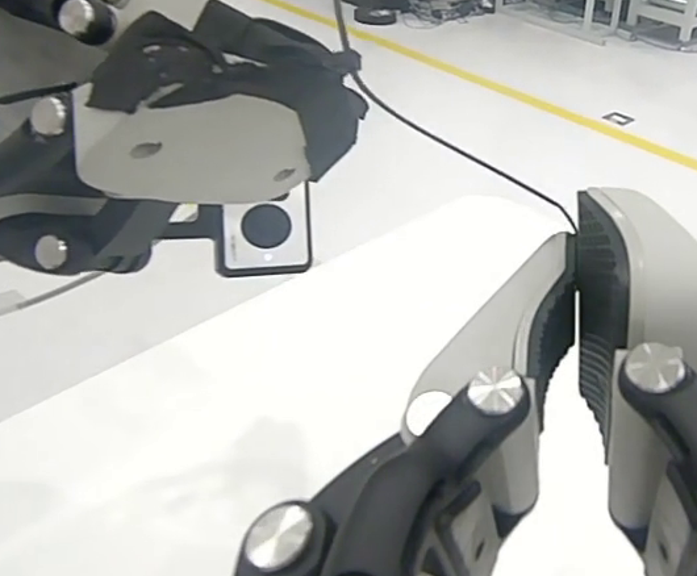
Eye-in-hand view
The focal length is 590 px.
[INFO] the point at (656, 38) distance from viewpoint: 3.4 m.
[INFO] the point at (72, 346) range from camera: 1.6 m.
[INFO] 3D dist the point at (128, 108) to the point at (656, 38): 4.2 m.
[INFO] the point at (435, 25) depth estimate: 3.6 m.
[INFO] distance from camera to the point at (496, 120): 2.5 m.
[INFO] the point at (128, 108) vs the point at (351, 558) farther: The point at (128, 108).
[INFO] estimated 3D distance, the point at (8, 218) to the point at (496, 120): 2.5 m.
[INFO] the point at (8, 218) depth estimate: 0.2 m.
